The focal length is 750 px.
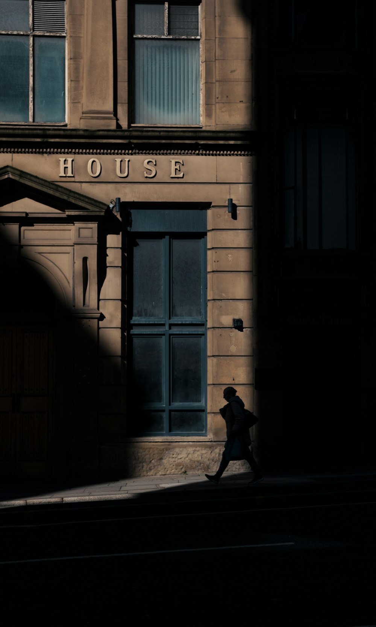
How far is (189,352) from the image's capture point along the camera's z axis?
54.0 ft

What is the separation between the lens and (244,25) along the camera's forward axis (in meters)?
16.5

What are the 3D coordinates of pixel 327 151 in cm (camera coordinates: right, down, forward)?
(313, -364, 1686)

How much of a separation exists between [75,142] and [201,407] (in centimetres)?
629

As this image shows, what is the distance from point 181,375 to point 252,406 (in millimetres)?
1666

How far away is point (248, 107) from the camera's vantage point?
1644 centimetres

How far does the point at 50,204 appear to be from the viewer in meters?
15.9

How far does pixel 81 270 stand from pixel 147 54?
5.15m

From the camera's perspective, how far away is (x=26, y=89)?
16.5m

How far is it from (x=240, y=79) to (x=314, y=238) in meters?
3.86

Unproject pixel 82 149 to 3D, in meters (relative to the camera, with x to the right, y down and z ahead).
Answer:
(-2.26, -3.52, 16.08)

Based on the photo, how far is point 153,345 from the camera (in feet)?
53.9

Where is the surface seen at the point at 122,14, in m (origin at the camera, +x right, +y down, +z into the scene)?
(-1.43, -6.48, 16.23)

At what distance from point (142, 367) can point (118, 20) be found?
7.53 m

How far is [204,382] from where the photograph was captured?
16391 mm

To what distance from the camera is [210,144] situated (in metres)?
16.2

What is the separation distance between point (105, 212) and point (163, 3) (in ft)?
16.4

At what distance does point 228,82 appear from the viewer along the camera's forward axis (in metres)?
16.4
